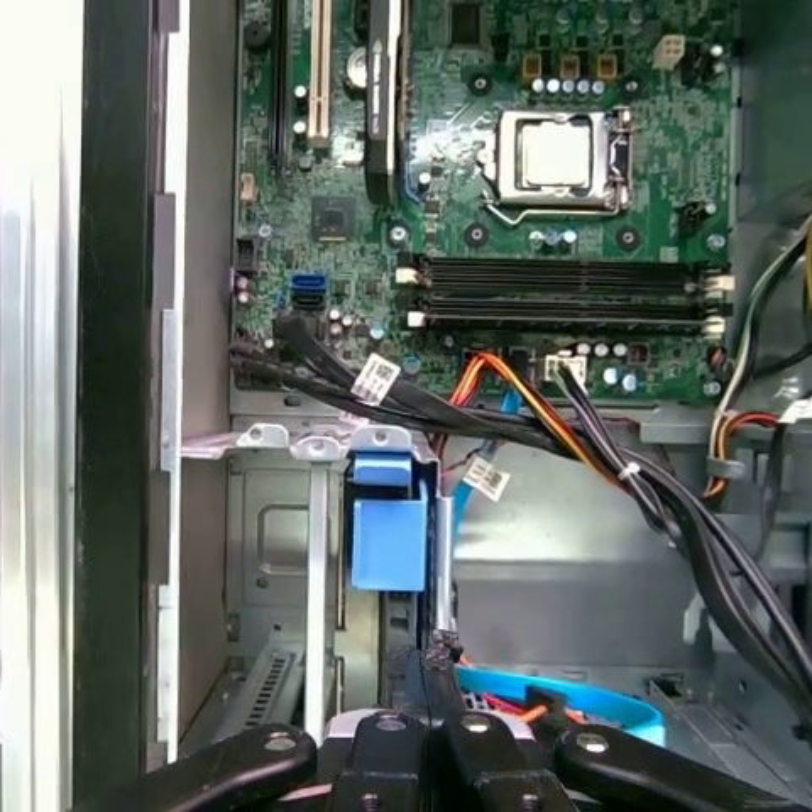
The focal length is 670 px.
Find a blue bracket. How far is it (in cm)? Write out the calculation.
Location: (388, 525)
Endpoints: (388, 591), (392, 454)
Span in pixels = √((392 − 388)² + (591 − 454)²) = 137 px
Real span ≈ 4.0 cm
Depth = focal length × real span ÷ span in pixels = 670 × 4.0 ÷ 137 = 19.6 cm
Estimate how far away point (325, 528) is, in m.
0.197
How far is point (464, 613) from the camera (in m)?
0.353
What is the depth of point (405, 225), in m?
0.332
